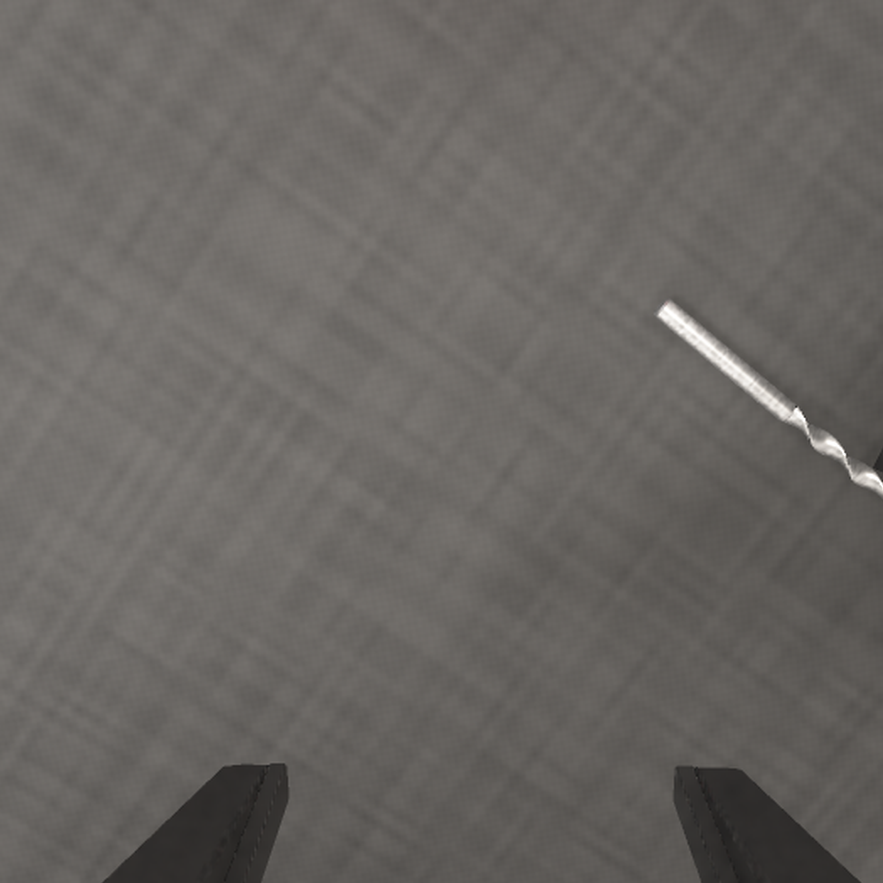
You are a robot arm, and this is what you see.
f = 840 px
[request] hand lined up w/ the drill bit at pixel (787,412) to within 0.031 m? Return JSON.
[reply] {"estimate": false}
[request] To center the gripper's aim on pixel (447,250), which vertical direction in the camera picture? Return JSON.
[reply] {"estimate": "up"}
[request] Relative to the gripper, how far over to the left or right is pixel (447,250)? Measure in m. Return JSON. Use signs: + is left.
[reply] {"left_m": 0.005}
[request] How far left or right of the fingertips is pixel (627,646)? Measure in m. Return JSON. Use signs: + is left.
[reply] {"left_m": -0.024}
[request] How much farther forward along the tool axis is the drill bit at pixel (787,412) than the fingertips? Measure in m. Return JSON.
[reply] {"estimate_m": 0.047}
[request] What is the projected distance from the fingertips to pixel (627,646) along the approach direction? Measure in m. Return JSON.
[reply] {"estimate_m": 0.046}
